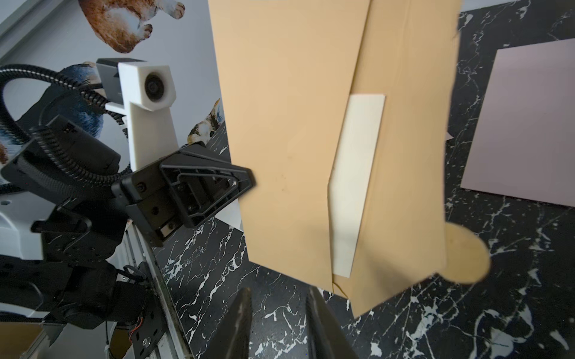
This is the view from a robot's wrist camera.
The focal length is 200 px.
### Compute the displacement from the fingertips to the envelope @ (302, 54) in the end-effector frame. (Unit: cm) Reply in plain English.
That's 1.1 cm right, 9.7 cm up and 6.3 cm forward.

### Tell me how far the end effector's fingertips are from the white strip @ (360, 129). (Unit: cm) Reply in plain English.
Something like 9.0 cm.

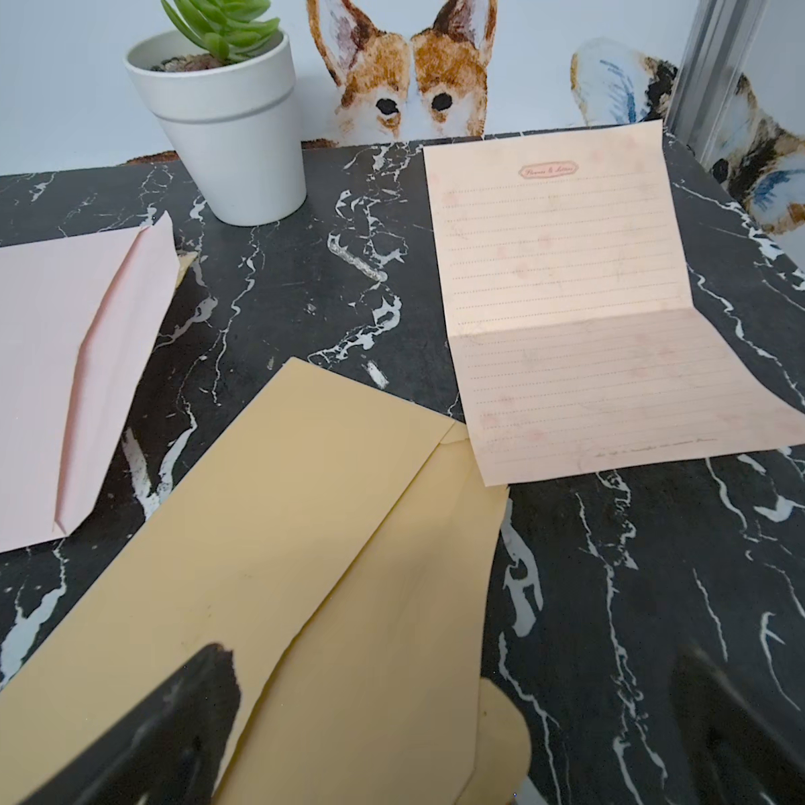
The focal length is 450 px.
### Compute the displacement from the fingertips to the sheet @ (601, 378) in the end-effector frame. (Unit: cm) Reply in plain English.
That's 7.0 cm right, 0.1 cm up and 14.2 cm forward.

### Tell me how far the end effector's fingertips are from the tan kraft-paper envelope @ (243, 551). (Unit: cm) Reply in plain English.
Something like 11.4 cm.

